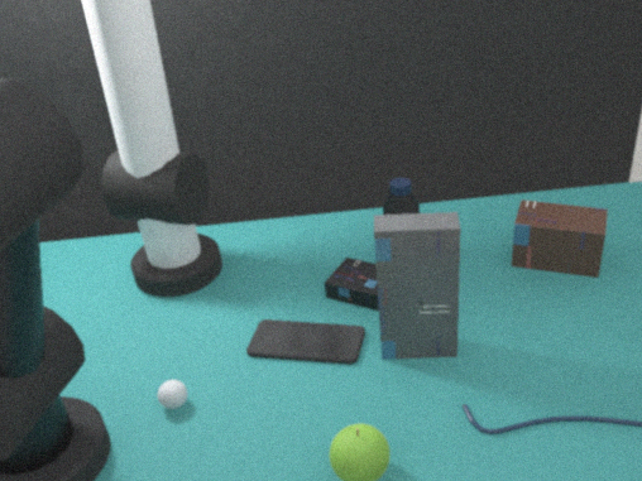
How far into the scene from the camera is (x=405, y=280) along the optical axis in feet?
2.621

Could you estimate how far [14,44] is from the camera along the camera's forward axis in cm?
120.2

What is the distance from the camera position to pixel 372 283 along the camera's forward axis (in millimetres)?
958

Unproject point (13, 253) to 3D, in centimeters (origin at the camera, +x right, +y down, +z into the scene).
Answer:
(-24.5, 1.1, 58.7)

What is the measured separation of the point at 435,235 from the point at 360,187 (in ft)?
2.027

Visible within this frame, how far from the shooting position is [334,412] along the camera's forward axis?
2.629 ft

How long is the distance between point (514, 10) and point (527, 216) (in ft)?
1.406

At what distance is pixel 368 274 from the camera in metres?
0.977

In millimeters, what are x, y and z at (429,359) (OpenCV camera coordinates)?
(135, 149, 860)

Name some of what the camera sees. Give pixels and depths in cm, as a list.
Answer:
- phone [307, 341]: 90.0 cm
- ball [172, 394]: 81.6 cm
- box [354, 284]: 96.0 cm

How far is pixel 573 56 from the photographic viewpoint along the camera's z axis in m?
1.249

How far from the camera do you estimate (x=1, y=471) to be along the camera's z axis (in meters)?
0.733

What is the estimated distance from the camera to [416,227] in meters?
0.765
